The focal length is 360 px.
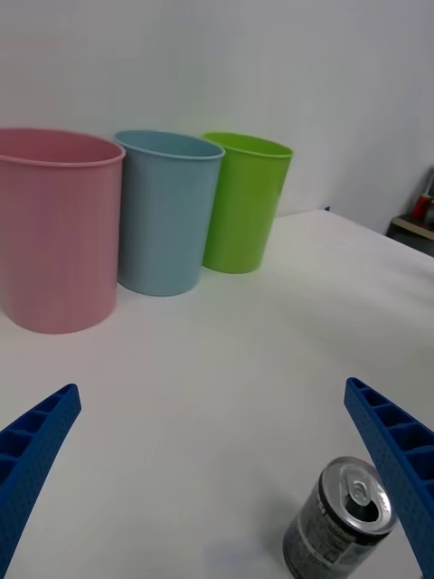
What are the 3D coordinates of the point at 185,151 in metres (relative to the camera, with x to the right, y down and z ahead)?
(-0.050, -0.231, 0.586)

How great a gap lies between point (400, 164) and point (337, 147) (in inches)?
20.57

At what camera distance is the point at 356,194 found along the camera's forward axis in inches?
48.61

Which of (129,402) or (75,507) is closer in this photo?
(75,507)

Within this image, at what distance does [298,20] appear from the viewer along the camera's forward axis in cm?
67.5

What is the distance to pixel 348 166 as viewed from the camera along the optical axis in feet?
3.622

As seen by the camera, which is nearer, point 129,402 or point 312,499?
point 312,499

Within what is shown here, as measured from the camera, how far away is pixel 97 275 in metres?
0.451

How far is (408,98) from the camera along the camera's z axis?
1124 millimetres

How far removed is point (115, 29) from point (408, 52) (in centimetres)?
90.3

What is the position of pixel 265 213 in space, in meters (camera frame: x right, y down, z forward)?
(0.088, -0.138, 0.628)

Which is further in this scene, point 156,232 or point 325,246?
point 325,246

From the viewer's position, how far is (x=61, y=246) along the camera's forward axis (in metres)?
0.399

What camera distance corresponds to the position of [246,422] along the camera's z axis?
1.298ft

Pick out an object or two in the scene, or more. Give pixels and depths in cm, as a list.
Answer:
- can (342,531): 22.8 cm

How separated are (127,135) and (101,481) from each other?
471mm

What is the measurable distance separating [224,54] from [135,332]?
49.7 cm

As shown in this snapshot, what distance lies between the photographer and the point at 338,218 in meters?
1.072
